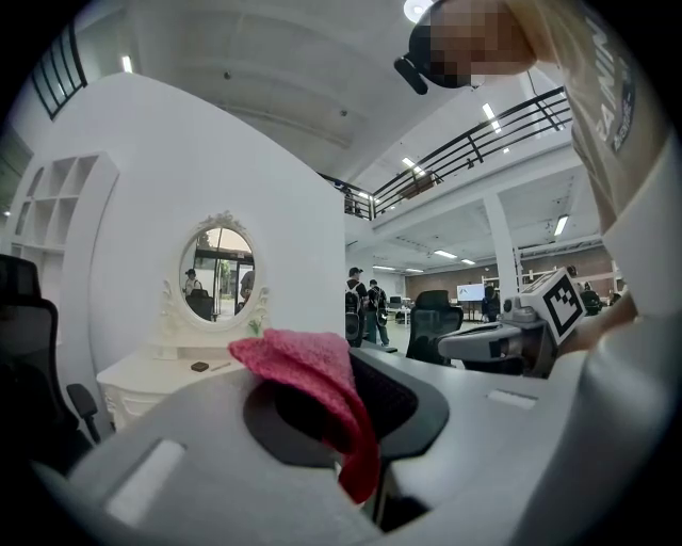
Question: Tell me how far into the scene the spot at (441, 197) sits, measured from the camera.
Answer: Approx. 8.0 ft.

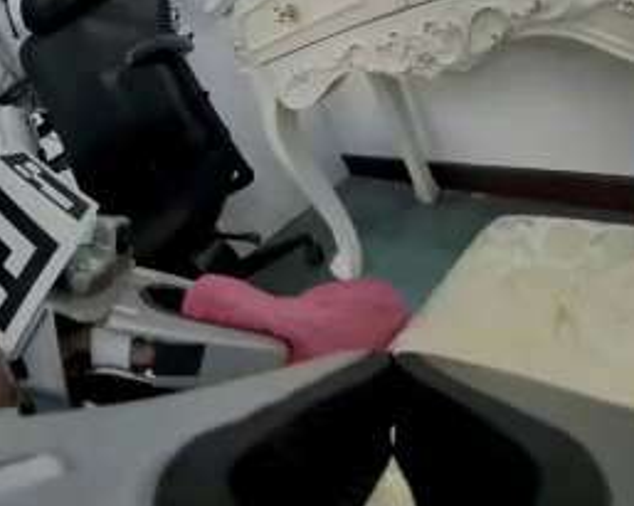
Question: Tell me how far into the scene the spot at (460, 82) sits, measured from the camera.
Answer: Approx. 2.8 ft.

